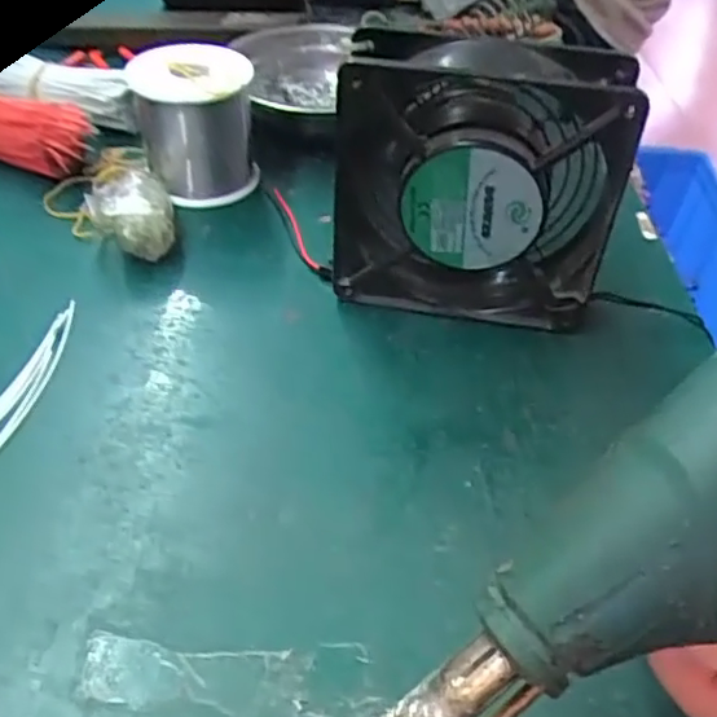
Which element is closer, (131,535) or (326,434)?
(131,535)

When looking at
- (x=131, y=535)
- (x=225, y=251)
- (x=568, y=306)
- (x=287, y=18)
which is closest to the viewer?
(x=131, y=535)

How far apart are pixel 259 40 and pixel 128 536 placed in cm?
37.6

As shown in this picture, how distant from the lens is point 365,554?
0.270 m

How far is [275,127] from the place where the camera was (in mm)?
479

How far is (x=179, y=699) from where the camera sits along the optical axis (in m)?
0.230

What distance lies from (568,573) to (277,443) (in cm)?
16.8

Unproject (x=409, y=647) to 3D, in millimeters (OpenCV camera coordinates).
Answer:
(17, 94, 246)

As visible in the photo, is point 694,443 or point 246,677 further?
point 246,677

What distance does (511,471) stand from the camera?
0.301 meters

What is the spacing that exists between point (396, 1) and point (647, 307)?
1.451 ft

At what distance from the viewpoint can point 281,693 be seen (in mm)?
232

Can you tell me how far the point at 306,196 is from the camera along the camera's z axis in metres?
0.441

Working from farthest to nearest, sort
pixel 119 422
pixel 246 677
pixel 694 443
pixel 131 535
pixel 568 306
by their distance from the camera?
1. pixel 568 306
2. pixel 119 422
3. pixel 131 535
4. pixel 246 677
5. pixel 694 443

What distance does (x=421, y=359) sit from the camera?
1.140ft

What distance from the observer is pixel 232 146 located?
43.5cm

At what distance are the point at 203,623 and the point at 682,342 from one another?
0.253 metres

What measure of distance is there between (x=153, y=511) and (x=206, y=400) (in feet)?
0.191

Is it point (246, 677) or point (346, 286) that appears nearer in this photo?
point (246, 677)

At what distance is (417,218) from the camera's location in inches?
13.07

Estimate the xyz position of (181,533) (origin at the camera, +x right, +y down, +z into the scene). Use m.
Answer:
(-0.063, 0.063, 0.272)

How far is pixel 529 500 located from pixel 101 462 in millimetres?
165

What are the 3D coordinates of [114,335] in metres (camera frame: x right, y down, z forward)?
(-0.112, -0.010, 0.349)
